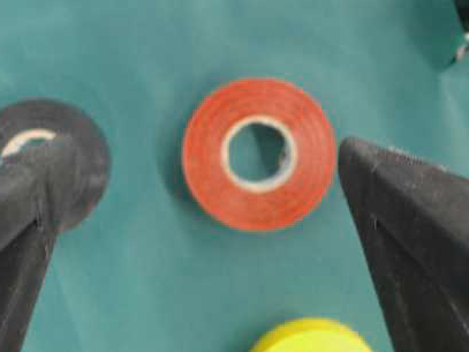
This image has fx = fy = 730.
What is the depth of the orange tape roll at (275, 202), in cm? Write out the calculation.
Real size: about 7.5 cm
Edges: (259, 79), (259, 231)
Size in pixels = 231 - 79 = 152 px
Distance from the camera = focal length * real size / size in pixels = 730 * 7.5 / 152 = 36.0 cm
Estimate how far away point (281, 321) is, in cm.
38.2
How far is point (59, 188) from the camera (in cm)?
15.2
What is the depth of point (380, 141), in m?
0.378
